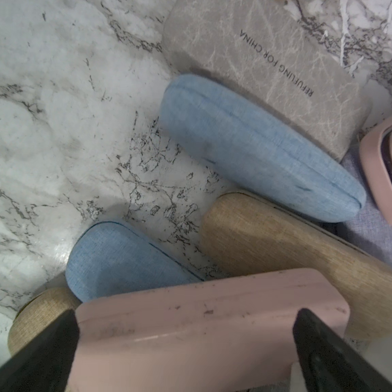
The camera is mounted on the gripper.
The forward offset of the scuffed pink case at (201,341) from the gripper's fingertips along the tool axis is 7 mm.
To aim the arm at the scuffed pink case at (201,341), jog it 10 mm right and 24 mm down.
